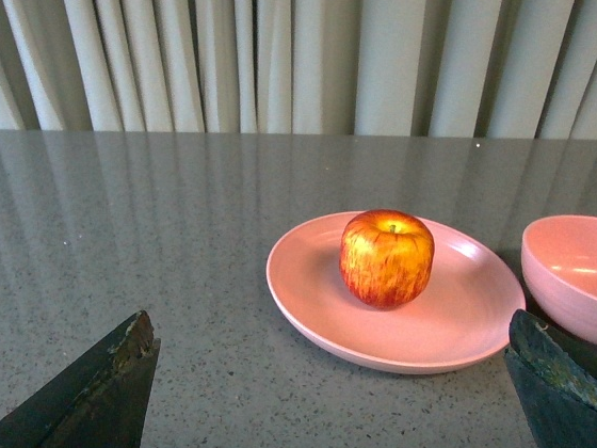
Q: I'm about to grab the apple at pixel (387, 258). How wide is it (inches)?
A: approx. 2.6 inches
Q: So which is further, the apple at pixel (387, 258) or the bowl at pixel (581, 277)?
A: the bowl
